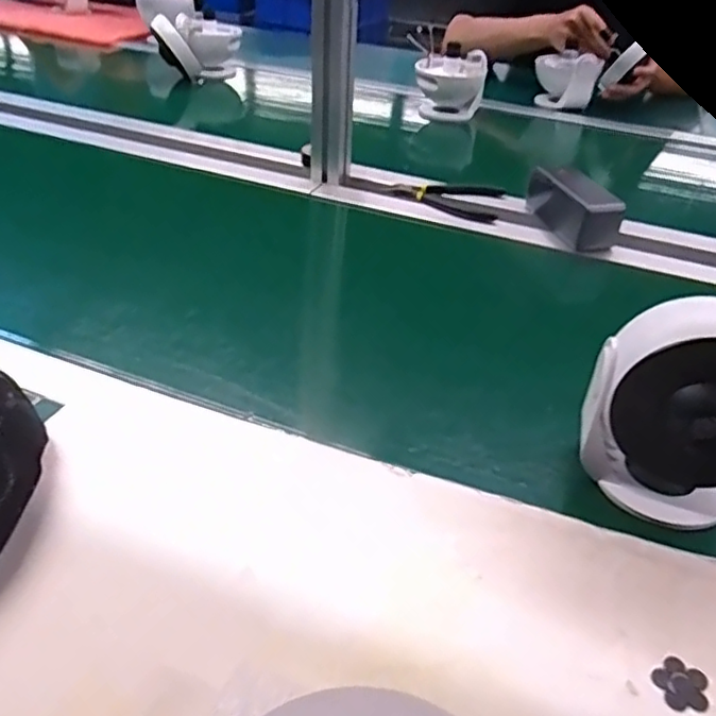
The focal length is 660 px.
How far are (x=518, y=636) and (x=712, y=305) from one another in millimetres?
230

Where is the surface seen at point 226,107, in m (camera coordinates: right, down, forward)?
(-0.268, -0.511, 1.339)

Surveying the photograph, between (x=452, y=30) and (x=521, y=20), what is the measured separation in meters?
0.151

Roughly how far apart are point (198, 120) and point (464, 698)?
118.3 centimetres

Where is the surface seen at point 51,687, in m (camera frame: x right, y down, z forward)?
(-0.145, 0.156, 0.311)

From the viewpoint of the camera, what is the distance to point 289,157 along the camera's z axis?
914 mm

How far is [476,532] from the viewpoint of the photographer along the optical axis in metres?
0.399

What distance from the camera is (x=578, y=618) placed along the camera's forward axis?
35.7 cm

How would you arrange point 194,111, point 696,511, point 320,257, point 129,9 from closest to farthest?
point 696,511, point 320,257, point 194,111, point 129,9

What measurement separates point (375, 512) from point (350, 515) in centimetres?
1.6

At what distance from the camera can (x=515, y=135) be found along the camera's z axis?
1.259m

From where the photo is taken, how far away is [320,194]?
84.2 cm

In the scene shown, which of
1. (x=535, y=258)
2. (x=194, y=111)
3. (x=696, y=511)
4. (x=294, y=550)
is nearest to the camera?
(x=294, y=550)

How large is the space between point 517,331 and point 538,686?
513 millimetres

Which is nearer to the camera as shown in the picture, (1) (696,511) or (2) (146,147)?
(1) (696,511)

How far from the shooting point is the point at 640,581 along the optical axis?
0.375 metres

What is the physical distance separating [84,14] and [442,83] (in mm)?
1080

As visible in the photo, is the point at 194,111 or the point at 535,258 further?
the point at 194,111

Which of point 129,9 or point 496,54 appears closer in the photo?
point 496,54

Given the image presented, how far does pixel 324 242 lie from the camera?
892 mm

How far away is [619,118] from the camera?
3.940ft

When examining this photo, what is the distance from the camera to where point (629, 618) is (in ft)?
1.173

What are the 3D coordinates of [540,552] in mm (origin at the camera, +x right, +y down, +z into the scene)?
(109, 116, 391)
